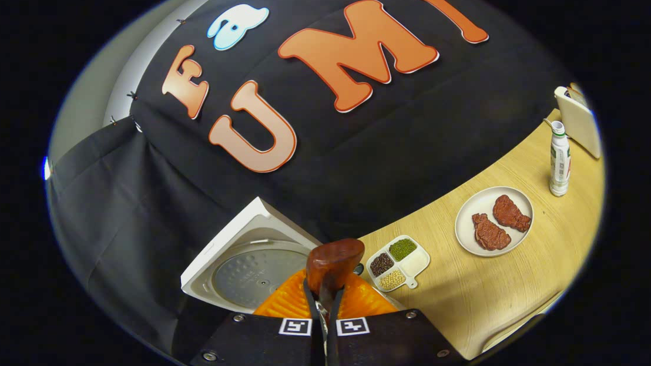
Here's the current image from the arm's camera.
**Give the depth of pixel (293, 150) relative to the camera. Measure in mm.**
approximately 558 mm

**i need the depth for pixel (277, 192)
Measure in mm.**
approximately 683 mm

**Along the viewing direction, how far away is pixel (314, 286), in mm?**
approximately 98 mm

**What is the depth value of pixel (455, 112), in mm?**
approximately 406 mm

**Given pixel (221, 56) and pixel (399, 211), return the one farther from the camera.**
pixel (399, 211)

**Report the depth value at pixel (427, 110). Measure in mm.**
approximately 424 mm

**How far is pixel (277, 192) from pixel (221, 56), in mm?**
approximately 587 mm

